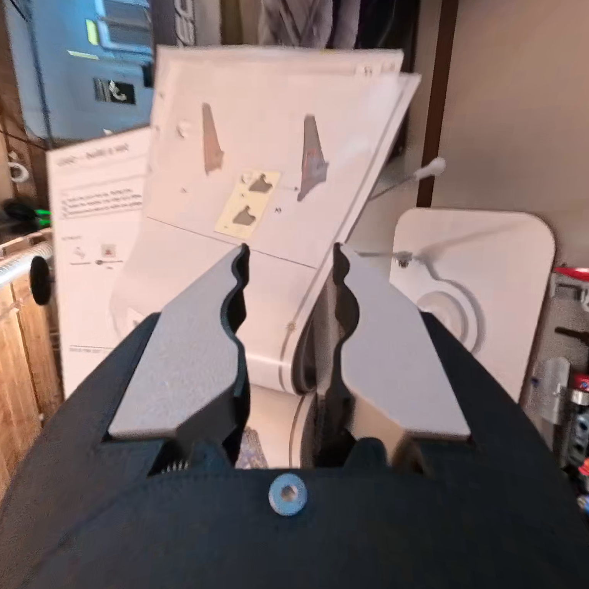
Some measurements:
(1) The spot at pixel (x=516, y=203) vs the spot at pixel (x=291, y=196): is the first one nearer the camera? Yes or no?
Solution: No.
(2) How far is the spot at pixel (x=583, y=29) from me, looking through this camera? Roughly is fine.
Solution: 20 cm.
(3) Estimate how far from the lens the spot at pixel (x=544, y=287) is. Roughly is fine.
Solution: 24 cm.
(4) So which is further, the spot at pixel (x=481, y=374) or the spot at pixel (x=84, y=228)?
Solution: The spot at pixel (x=84, y=228).
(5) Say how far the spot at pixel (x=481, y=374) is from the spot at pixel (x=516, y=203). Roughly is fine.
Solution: 24 cm.
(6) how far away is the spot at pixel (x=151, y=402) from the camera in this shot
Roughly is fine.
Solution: 7 cm.
